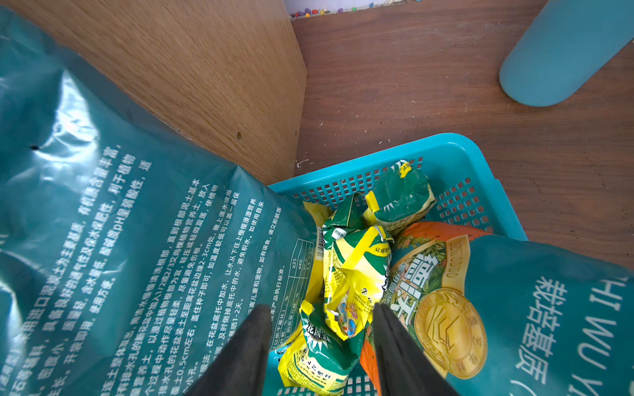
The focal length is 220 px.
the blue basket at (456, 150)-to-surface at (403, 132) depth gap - 12.9 centimeters
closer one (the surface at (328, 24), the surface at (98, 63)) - the surface at (98, 63)
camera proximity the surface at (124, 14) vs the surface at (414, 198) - the surface at (124, 14)
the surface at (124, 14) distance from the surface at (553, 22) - 42.6 centimeters
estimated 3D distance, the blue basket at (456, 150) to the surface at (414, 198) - 7.0 centimeters
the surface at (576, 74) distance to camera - 28.6 centimeters
